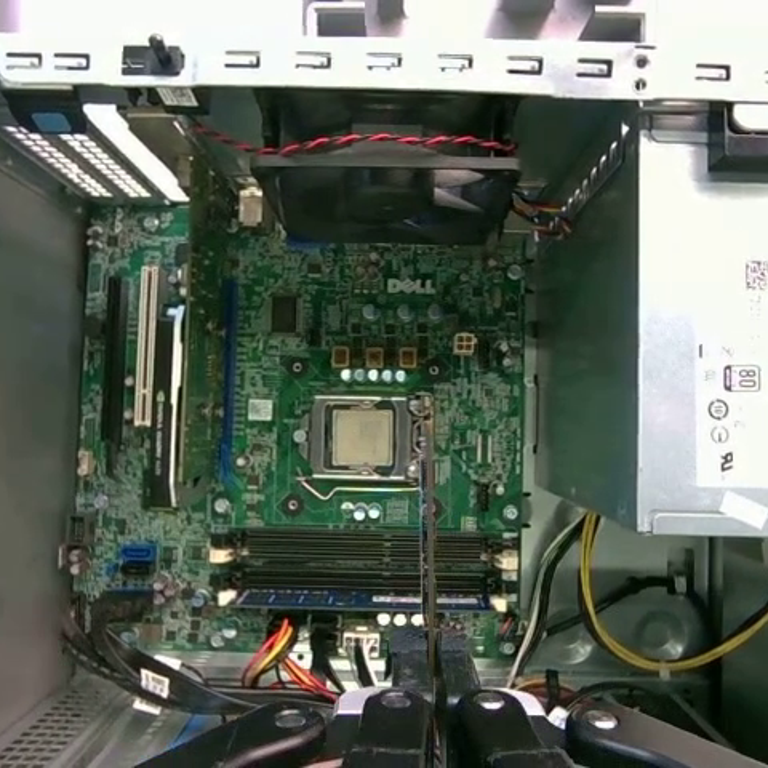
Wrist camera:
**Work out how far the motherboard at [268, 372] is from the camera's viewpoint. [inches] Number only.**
13.7

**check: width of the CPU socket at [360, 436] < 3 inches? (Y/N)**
Y

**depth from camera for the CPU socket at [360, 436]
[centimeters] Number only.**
34.2

